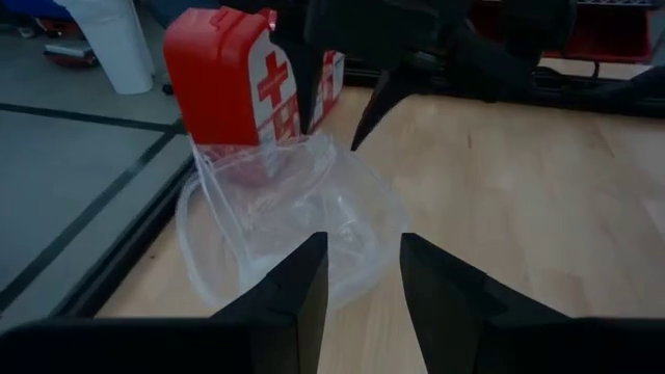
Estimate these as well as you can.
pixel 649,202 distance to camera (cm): 34.7
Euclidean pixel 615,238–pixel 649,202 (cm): 7.9
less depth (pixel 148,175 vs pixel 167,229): pixel 167,229
